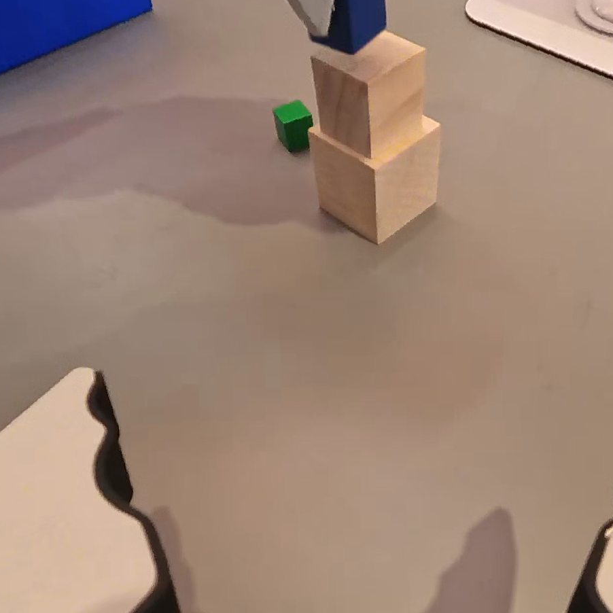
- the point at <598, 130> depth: 36.6cm.
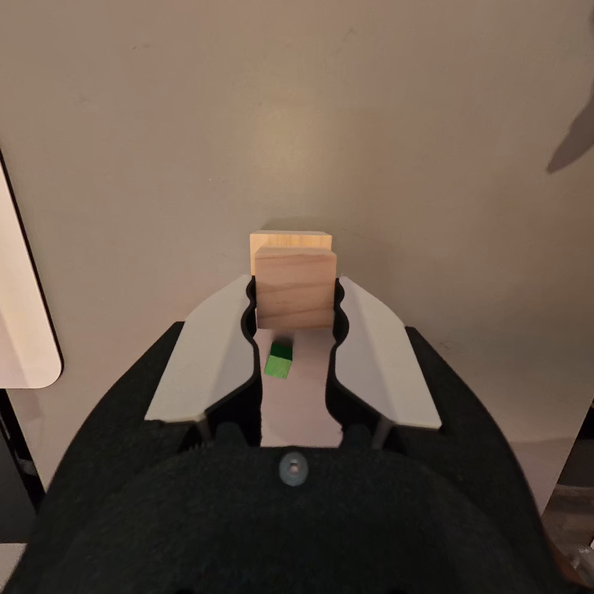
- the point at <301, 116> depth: 17.6cm.
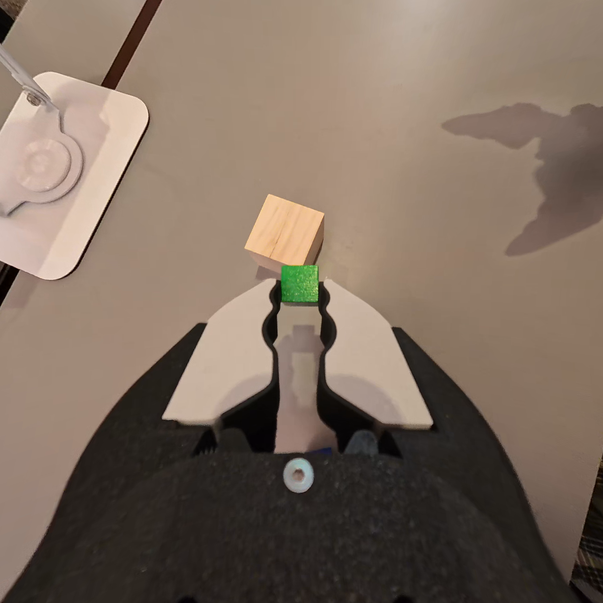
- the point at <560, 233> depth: 23.7cm.
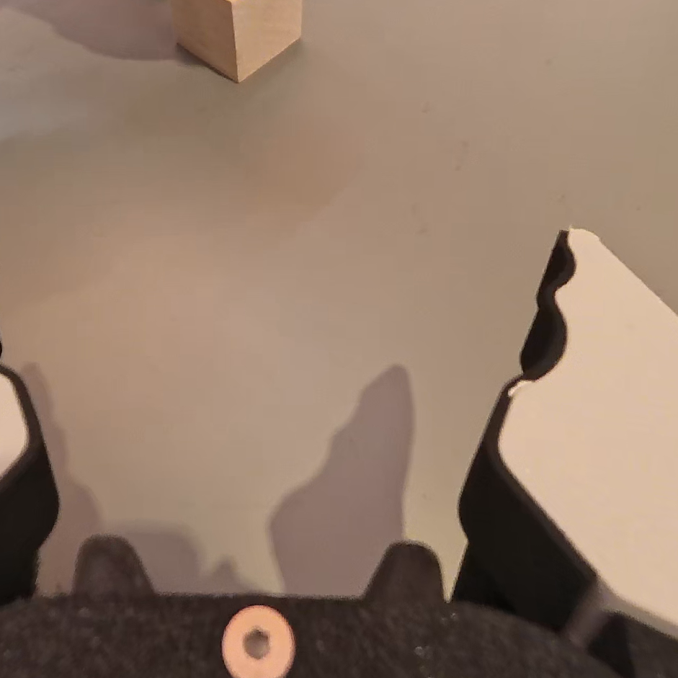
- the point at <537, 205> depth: 27.4cm.
